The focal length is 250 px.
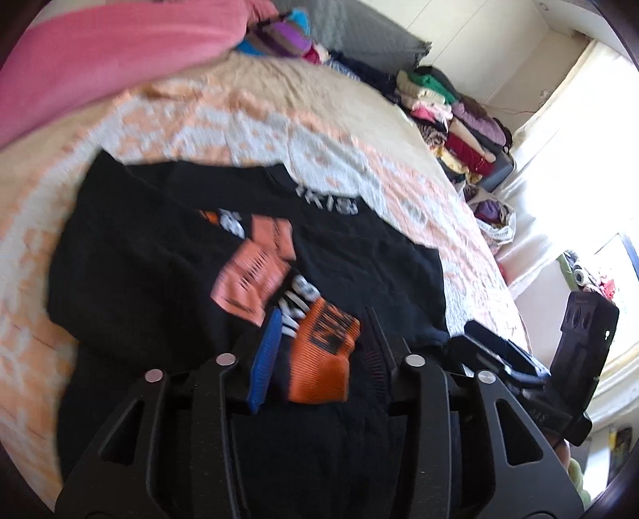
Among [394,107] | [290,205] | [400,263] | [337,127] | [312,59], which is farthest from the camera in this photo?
[394,107]

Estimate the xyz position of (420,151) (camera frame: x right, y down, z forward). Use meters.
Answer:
(0.403, -0.410, 0.857)

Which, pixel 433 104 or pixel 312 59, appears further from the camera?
pixel 433 104

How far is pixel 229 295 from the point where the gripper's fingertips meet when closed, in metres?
0.07

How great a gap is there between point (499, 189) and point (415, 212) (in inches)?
64.56

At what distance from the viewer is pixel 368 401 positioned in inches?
7.35

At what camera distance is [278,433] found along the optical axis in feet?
0.45

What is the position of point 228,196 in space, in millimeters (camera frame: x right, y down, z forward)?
(-92, -59, 234)

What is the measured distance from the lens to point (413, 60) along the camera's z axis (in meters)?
1.36

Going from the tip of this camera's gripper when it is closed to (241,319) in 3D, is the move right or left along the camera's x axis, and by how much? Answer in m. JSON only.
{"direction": "left", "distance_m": 0.054}

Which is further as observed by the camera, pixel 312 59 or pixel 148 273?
pixel 312 59

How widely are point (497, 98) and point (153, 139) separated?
2.75 m

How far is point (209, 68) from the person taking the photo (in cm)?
46.4

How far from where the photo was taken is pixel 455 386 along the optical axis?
64 mm

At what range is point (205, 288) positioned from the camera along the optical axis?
16.0 cm

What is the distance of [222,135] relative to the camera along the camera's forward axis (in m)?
0.31

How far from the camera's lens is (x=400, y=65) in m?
1.40

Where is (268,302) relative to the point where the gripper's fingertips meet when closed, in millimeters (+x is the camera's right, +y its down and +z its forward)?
(-38, 1, 50)

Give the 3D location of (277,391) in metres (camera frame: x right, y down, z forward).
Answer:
(-0.029, 0.098, 0.157)

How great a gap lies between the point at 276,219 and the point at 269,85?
52.6 cm

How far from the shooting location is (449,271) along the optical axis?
409mm

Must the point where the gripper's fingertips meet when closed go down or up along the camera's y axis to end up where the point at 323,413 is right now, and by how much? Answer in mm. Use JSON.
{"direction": "down", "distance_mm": 89}

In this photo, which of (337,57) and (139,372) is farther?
(337,57)

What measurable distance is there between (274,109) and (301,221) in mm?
337

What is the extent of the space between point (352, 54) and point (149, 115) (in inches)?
66.95

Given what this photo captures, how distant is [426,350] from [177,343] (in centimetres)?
25.9

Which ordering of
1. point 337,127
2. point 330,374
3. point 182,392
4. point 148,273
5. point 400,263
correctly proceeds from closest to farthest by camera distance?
point 182,392
point 148,273
point 330,374
point 400,263
point 337,127
